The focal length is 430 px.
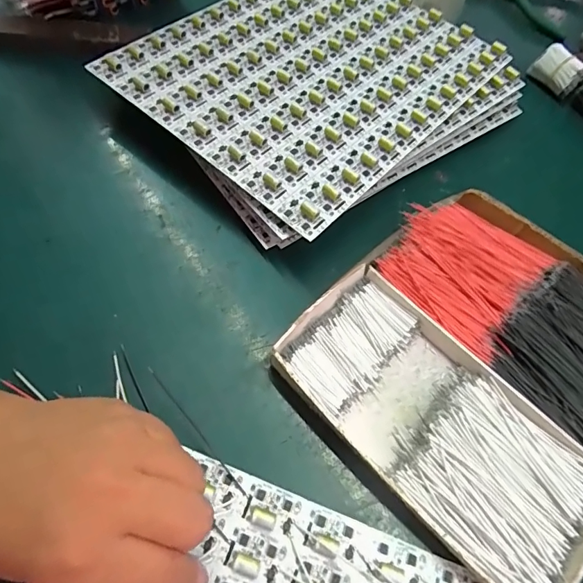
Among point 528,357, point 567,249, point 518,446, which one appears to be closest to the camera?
point 518,446

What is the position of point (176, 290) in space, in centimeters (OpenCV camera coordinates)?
(-7.8, -0.1, 29.3)

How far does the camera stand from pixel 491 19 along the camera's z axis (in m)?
0.512

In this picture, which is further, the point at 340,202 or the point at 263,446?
the point at 340,202

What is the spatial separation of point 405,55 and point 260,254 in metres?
0.226

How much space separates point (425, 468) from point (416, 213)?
0.172 metres

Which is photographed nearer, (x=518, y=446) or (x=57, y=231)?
(x=518, y=446)

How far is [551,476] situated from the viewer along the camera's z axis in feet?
0.793

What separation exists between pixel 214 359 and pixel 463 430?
152 mm

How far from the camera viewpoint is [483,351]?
279 millimetres

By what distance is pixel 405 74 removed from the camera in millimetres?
360

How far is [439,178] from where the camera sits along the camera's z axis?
1.185 ft

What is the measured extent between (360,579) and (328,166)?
0.252 m

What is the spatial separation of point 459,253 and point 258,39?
0.821 ft

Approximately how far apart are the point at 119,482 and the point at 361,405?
14.5 cm

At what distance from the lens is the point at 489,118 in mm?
382

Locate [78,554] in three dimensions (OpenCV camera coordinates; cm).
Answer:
(-7.6, 9.3, 15.6)

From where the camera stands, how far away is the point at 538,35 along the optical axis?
1.600 feet

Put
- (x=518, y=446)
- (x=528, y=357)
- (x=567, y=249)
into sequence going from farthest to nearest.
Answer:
(x=567, y=249), (x=528, y=357), (x=518, y=446)

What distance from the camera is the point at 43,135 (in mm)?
359

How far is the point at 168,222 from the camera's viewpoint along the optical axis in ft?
1.058

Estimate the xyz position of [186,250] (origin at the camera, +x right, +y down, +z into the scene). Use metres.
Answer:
(-0.076, -0.030, 0.309)
